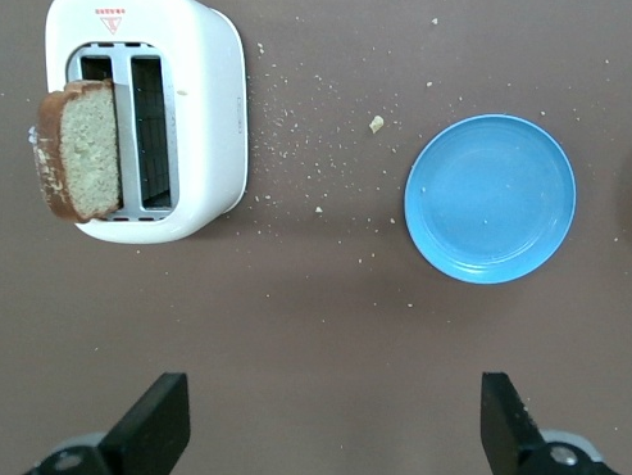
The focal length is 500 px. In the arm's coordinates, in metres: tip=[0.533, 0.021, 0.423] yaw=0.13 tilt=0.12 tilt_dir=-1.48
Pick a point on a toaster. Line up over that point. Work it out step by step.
Toaster: at (168, 51)
Where the gripper would land: (361, 173)
Error right in the picture ≈ -0.152 m
Error up in the picture ≈ 0.129 m
Picture right, in the arm's axes = (cos(yaw), sin(yaw)) = (cos(0.13), sin(0.13)) = (0.992, 0.130)
Picture up, in the arm's axes = (-sin(yaw), cos(yaw)) = (-0.130, 0.992)
Move = error right * picture right + error up * picture up = -0.152 * (0.992, 0.130) + 0.129 * (-0.130, 0.992) = (-0.168, 0.108) m
New position = tip + move = (0.533, 0.021) + (-0.168, 0.108) = (0.365, 0.129) m
Length of the move = sqrt((-0.168)^2 + 0.108^2) = 0.200 m
Lined up already (within 0.02 m)? 0.200 >= 0.02, so no
